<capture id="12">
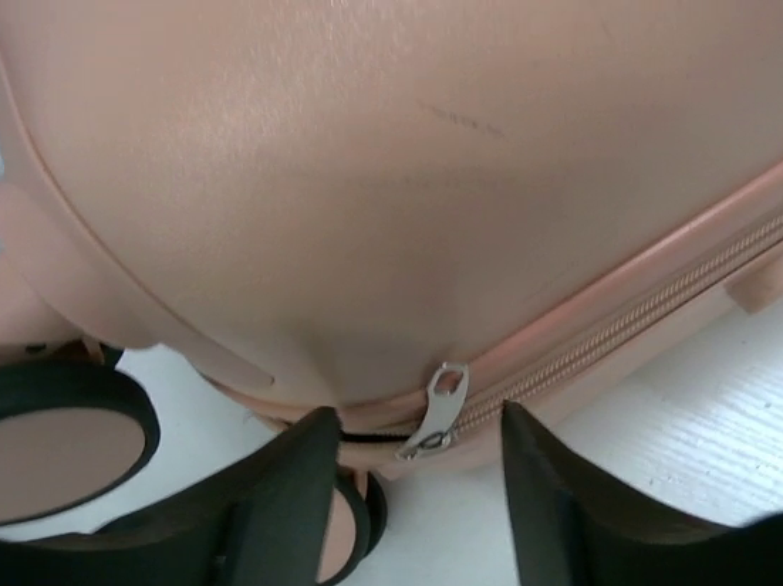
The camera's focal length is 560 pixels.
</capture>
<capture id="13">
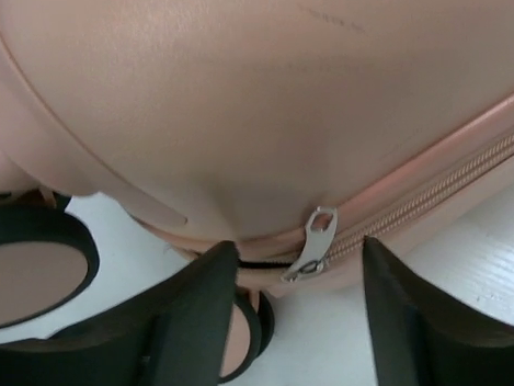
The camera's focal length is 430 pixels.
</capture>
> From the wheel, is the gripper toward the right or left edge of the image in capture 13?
Right
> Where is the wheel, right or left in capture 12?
Left
